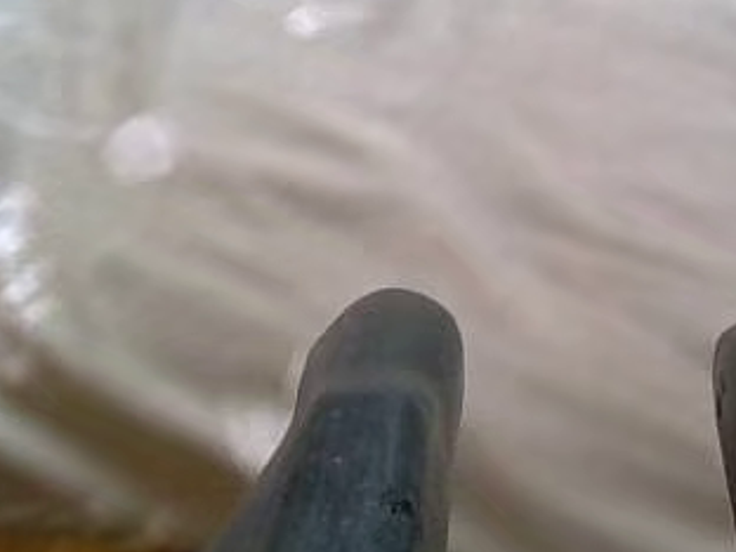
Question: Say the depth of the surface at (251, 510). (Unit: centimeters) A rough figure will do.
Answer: 7 cm or so.

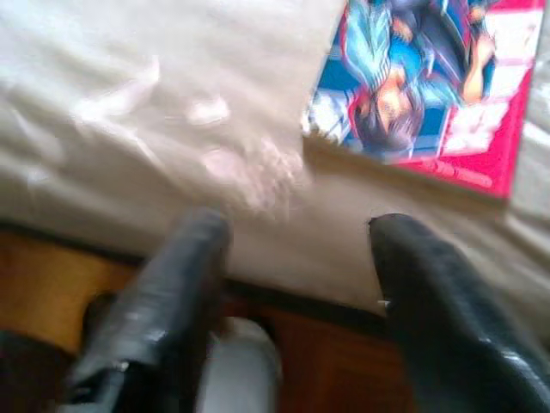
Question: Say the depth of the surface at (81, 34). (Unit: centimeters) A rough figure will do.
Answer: 28 cm or so.

